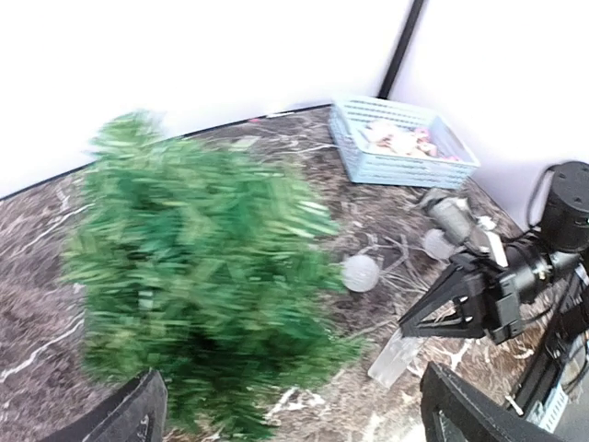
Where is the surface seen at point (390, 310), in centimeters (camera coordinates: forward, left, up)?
(42.0, -14.7, -12.5)

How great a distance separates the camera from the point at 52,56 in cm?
34.8

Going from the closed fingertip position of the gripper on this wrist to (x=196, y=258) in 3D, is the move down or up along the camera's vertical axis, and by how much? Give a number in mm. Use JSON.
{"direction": "up", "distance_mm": 39}

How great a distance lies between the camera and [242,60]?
57.2 cm

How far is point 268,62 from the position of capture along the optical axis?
1.993ft

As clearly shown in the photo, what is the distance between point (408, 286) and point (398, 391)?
6.43 inches

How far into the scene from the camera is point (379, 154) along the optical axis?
52.3cm

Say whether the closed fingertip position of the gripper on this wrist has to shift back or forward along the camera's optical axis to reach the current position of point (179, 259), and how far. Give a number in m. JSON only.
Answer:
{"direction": "forward", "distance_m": 0.031}

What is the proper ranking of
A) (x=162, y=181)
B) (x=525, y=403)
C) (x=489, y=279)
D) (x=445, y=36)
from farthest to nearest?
(x=445, y=36) → (x=525, y=403) → (x=489, y=279) → (x=162, y=181)

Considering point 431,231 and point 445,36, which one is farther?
point 445,36

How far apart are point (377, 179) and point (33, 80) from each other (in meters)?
0.630

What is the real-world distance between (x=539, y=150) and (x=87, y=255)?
83.9 cm

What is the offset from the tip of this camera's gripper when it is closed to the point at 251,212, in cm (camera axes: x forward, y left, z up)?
(4.4, 1.8, 5.8)

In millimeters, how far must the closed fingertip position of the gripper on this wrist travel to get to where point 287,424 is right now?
271

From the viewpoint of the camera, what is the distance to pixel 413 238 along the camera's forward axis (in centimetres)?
51.7

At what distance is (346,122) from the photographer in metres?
0.561

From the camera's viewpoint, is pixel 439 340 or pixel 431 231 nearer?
pixel 439 340

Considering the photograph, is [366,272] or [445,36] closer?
[366,272]

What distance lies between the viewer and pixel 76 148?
48.8 cm

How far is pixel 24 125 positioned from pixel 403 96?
944 millimetres

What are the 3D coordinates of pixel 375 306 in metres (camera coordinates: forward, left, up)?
(0.421, -0.125, -0.117)

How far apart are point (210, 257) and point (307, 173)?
18.29 inches

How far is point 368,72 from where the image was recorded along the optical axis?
2.631 ft

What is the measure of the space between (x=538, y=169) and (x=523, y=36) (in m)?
0.318

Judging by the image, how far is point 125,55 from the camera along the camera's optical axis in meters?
0.429

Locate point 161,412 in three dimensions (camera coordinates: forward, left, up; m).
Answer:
(0.087, 0.042, -0.064)

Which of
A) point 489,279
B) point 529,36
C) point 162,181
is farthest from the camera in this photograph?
point 529,36
